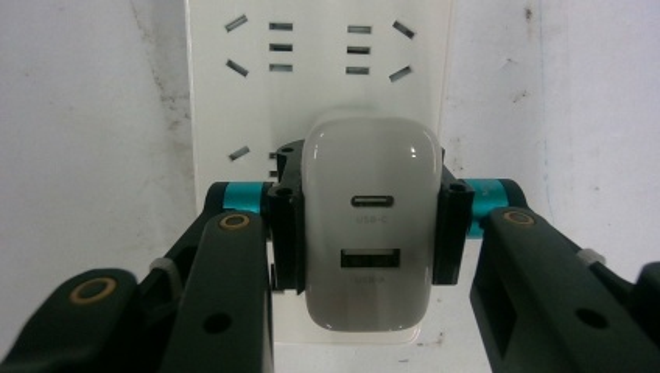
So how far away from us is the white power strip at 294,58 in this picture, in inches? Just the number.
4.3
So how far away from us is the white charger at 372,154 in this picture, in inches? Just the number.
3.1
Edge to edge, how wide is the white charger at 372,154, in inches? Just the number.
1.3
How long would a straight line from the white power strip at 294,58 to the white charger at 372,154 be, in inches? Just the number.
2.0
From the image, estimate how long the white charger at 372,154 really is. Use inches. Just the number.
2.3
